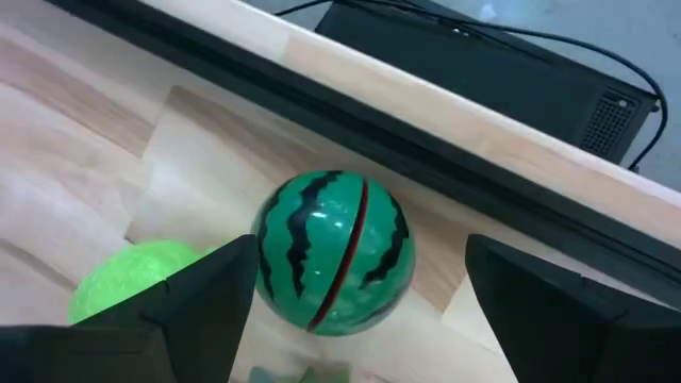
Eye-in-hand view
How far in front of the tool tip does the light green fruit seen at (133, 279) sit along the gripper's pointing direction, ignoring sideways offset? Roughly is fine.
2 cm
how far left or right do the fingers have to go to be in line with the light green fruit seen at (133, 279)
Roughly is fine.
9 cm to the left
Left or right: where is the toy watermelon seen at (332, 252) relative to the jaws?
left
